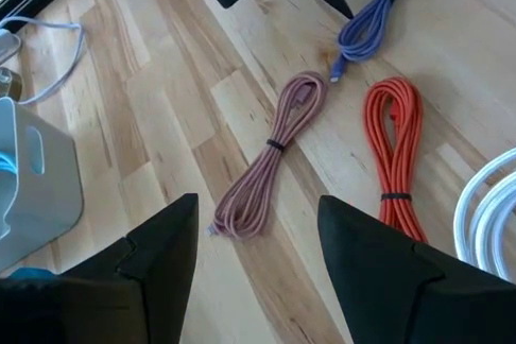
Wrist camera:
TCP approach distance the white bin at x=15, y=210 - 7 in
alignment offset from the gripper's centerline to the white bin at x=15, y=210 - left 8 in, then down 4 in
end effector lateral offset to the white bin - left 8 in
